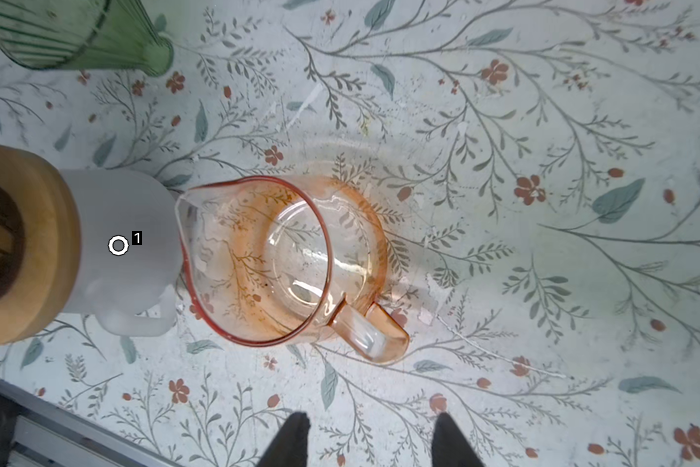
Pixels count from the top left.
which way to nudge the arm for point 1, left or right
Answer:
Left.
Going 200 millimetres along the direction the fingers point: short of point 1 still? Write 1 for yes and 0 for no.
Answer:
0
